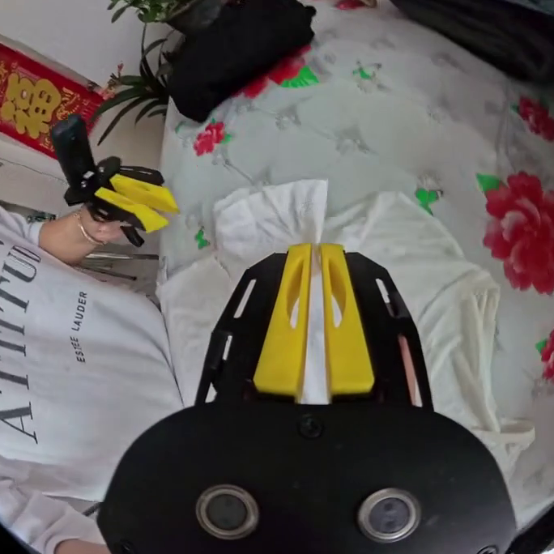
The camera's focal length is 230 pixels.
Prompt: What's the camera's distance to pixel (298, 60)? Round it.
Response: About 29 cm.

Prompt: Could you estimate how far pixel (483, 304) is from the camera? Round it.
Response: About 18 cm.

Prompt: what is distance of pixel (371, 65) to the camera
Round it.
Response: About 24 cm.

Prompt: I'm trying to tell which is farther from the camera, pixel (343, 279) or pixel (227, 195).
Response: Pixel (227, 195).

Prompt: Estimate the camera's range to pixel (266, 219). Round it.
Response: About 29 cm.

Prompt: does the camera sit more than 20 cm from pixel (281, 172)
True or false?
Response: True.

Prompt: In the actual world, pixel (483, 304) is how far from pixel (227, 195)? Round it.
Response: About 38 cm.

